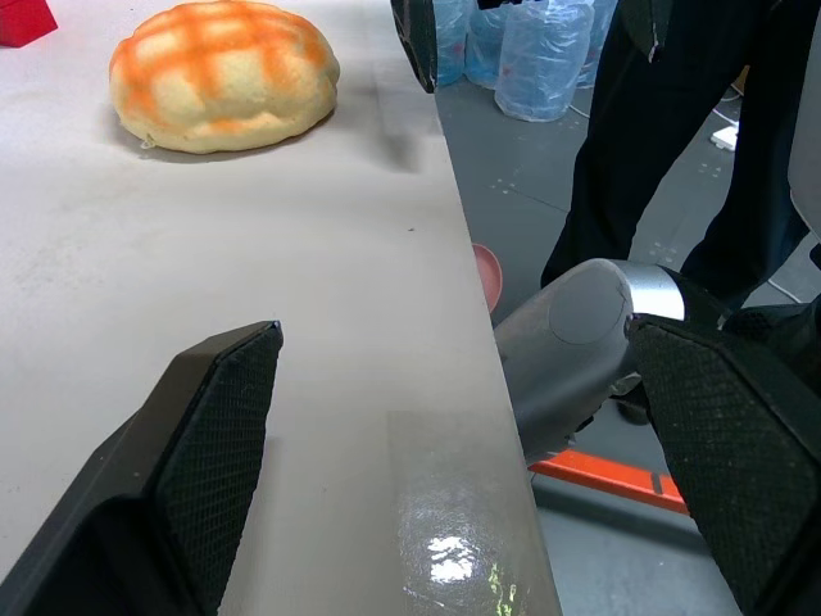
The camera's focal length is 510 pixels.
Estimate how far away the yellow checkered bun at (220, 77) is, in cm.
19.8
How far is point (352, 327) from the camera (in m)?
0.145
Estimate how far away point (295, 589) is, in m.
0.099
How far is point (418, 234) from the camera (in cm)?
17.4
